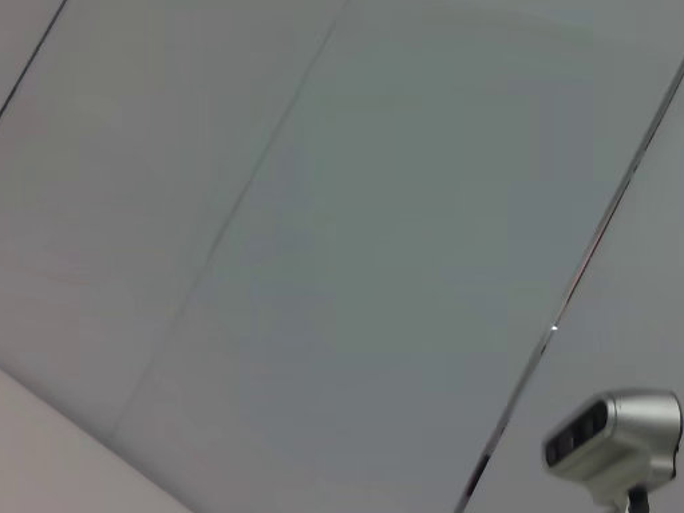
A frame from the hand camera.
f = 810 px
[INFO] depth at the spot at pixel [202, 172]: 99 centimetres
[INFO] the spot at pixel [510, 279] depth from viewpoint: 83 centimetres
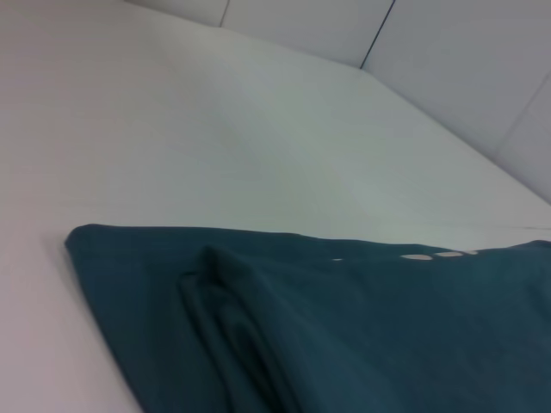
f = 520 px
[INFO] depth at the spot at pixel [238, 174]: 49 centimetres
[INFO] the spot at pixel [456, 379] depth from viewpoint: 35 centimetres
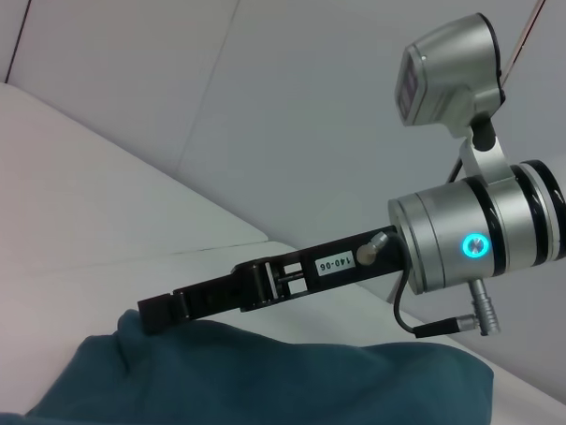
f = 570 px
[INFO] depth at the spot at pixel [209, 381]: 35 centimetres
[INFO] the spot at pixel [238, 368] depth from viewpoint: 37 centimetres
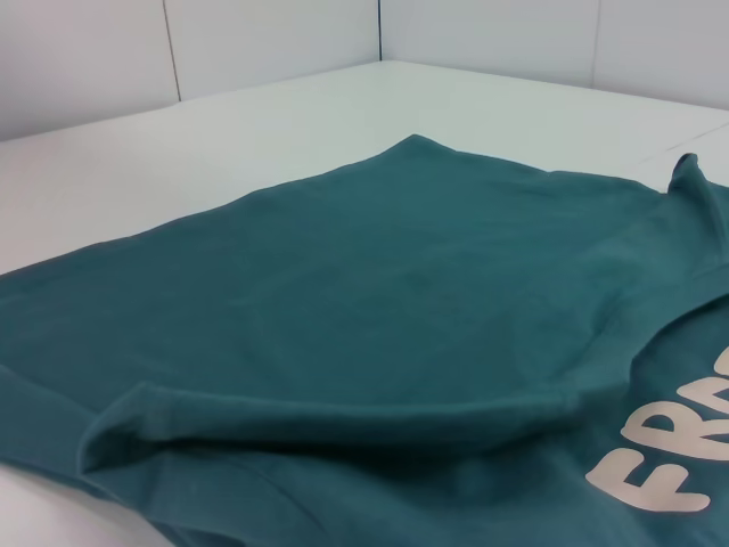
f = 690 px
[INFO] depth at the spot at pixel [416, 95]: 95 centimetres
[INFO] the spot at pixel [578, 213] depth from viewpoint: 53 centimetres
